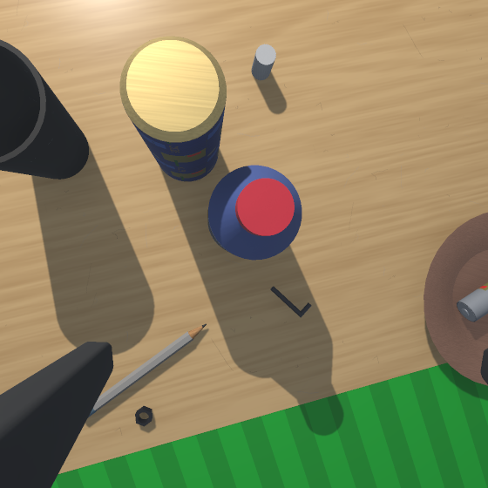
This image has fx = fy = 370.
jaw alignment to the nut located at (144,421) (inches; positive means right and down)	-4.1, +6.5
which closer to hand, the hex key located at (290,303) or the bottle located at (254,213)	bottle
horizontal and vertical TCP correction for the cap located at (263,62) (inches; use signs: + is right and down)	-0.2, -5.0
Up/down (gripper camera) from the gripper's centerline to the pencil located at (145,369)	down
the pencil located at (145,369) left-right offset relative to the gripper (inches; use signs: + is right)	-4.0
